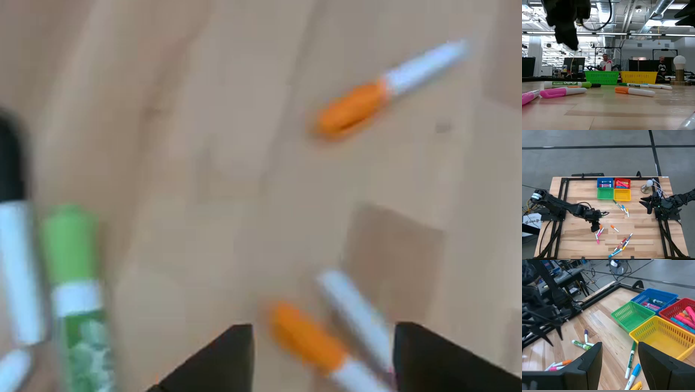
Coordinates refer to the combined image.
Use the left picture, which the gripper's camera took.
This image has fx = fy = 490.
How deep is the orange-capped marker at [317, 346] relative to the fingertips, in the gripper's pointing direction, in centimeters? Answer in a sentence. The remaining forward travel before the fingers are even with the orange-capped marker at [317, 346] is 7.5 cm.
